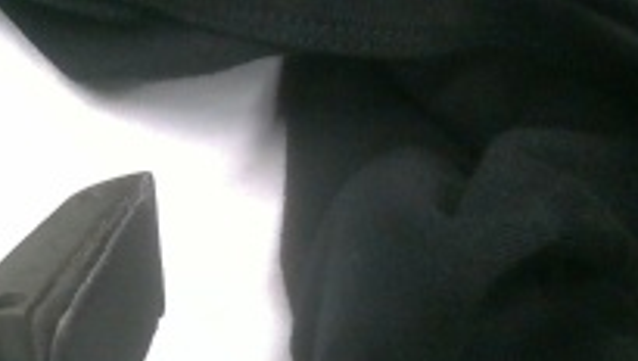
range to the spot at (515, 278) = 114 millimeters
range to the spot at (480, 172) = 118 millimeters
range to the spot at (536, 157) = 119 millimeters
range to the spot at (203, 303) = 137 millimeters
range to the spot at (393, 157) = 127 millimeters
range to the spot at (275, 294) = 141 millimeters
